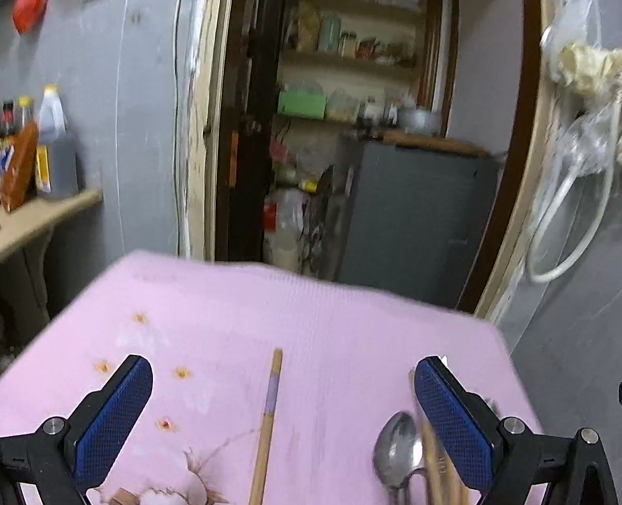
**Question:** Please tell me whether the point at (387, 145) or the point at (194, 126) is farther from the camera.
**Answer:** the point at (387, 145)

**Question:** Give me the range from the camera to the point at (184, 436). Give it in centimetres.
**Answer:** approx. 17.4 cm

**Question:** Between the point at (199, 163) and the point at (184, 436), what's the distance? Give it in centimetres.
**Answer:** approx. 52.0 cm

